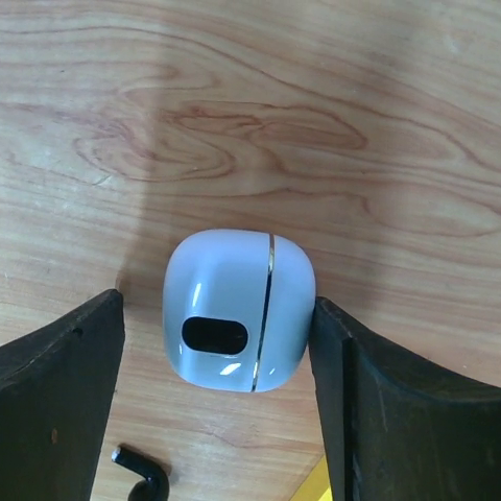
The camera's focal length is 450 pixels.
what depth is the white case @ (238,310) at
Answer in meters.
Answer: around 0.127 m
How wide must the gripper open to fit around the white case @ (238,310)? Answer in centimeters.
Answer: around 4.5 cm
